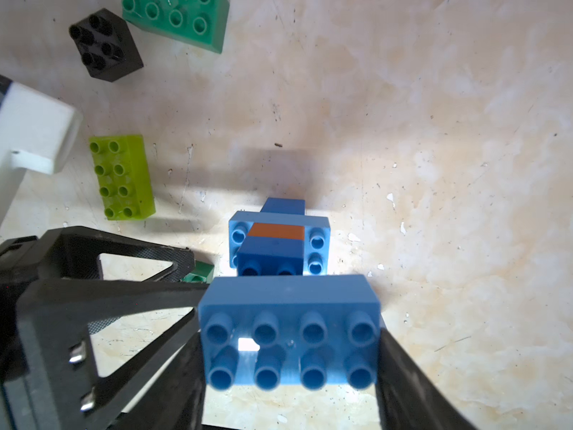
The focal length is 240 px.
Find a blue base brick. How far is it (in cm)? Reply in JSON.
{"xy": [310, 320], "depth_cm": 7.9}
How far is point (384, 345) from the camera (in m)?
0.083
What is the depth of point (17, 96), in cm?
9.6
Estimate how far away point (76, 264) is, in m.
0.154
